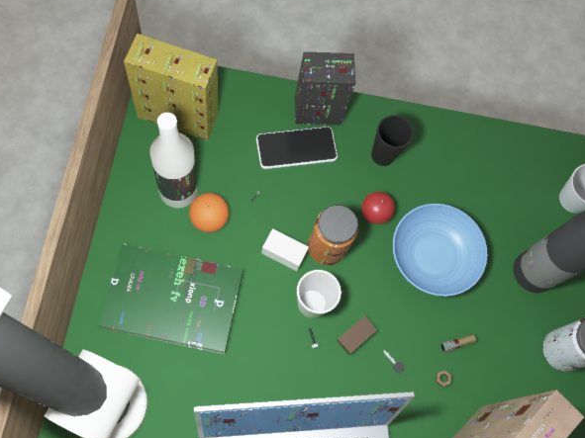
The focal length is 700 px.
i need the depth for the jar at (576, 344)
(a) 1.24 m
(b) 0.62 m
(a)
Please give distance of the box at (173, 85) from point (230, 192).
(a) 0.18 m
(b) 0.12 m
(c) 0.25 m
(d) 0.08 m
(c)
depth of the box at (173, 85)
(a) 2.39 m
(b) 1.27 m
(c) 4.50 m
(b)
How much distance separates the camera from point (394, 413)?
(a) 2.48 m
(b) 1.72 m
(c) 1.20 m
(c)
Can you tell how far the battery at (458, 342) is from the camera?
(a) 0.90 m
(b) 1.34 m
(b)
